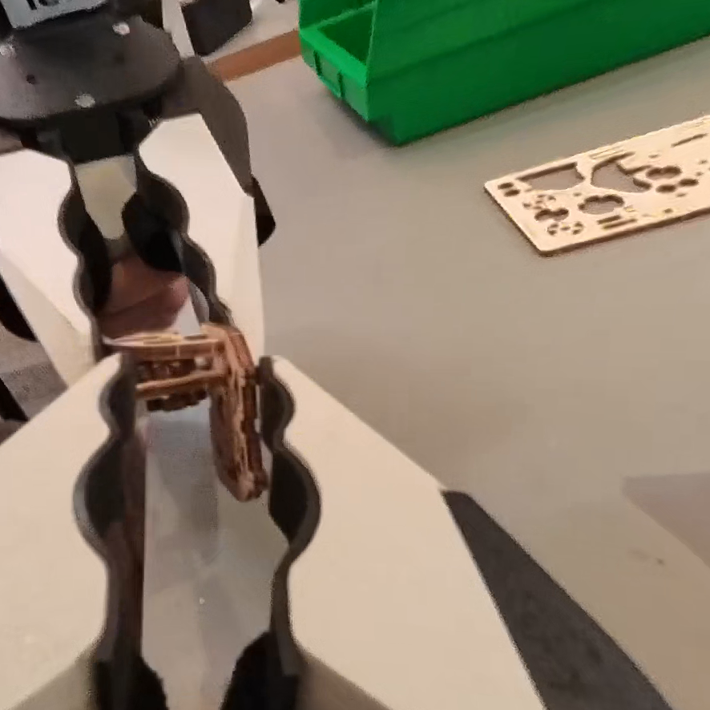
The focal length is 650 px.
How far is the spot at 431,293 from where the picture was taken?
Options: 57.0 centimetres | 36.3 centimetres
36.3 centimetres
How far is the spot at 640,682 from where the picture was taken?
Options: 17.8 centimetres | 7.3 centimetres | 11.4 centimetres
7.3 centimetres
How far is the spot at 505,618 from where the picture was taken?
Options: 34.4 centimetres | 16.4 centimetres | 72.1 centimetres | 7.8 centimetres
7.8 centimetres
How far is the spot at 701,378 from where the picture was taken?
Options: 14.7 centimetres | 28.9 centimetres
28.9 centimetres
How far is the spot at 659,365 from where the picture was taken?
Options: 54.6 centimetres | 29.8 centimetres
29.8 centimetres
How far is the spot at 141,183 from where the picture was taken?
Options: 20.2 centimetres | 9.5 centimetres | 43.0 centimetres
20.2 centimetres
